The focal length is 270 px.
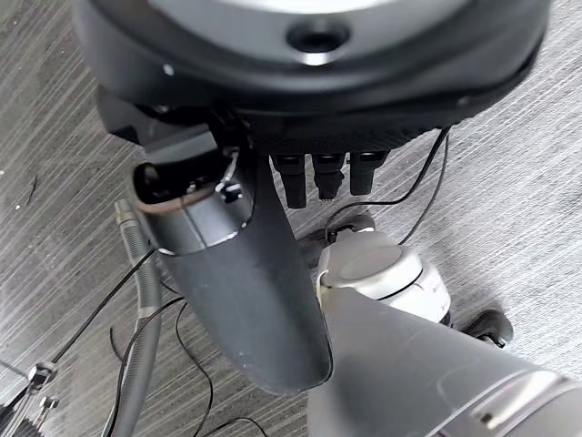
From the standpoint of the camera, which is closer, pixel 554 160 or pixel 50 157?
pixel 554 160

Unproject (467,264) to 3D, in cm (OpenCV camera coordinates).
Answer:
(37.2, 7.5, 57.1)

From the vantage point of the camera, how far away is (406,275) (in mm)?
250

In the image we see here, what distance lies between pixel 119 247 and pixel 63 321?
310mm

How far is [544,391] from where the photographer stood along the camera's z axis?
0.313 ft

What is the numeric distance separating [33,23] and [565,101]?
1.247 meters

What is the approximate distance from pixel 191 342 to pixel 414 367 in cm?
70.7

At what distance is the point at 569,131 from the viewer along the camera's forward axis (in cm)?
50.8

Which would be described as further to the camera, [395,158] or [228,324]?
[395,158]

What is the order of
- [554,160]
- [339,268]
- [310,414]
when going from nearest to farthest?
[310,414]
[339,268]
[554,160]

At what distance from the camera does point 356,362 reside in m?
0.155

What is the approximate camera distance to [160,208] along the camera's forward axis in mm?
60

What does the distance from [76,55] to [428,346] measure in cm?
95.7

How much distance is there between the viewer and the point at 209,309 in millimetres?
75

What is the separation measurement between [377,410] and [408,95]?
0.421ft

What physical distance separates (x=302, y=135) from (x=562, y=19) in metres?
0.750

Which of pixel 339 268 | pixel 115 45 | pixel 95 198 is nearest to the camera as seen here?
pixel 115 45

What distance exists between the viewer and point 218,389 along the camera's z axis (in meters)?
0.716

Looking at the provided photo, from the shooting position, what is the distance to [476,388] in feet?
0.343

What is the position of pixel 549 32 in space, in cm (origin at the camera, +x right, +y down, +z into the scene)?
(48.8, -36.7, 49.7)

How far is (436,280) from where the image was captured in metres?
0.258

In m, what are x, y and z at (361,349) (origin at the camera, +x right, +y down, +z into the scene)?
(0.043, 0.072, 0.164)

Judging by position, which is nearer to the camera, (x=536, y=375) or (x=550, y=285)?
(x=536, y=375)
